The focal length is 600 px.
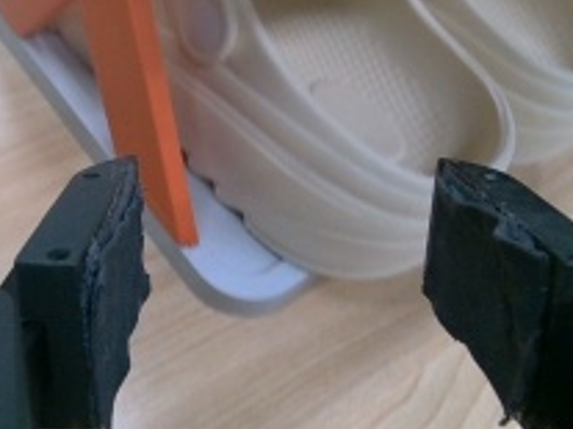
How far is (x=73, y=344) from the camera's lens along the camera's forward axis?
7.4 centimetres

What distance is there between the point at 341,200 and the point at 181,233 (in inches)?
2.06

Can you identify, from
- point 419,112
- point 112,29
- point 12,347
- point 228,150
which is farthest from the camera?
point 419,112

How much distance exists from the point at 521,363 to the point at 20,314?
0.214 feet

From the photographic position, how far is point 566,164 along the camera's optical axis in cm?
30.7

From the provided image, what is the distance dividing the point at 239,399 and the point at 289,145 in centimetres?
7.9

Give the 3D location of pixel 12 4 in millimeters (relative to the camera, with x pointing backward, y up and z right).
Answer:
(-210, 78, -101)

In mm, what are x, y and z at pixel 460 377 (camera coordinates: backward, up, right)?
(-218, -57, 60)

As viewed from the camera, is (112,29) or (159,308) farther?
(159,308)

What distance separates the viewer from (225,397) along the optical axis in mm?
184

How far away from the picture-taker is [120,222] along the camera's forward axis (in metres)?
0.09

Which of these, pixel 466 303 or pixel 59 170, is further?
pixel 59 170

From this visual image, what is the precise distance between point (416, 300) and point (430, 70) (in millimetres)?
84

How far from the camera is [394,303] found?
0.23 m

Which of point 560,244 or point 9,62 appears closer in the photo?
point 560,244

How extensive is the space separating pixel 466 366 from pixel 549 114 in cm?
9.9

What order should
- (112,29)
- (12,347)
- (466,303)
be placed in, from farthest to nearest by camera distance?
(112,29)
(466,303)
(12,347)

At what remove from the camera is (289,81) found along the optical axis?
0.17m

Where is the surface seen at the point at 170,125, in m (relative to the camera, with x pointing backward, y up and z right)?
(-0.175, 0.026, -0.035)

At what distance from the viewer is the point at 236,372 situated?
190mm

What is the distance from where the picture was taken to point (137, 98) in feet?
0.57

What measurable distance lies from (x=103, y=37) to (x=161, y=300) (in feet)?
0.28

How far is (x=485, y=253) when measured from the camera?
0.09 metres
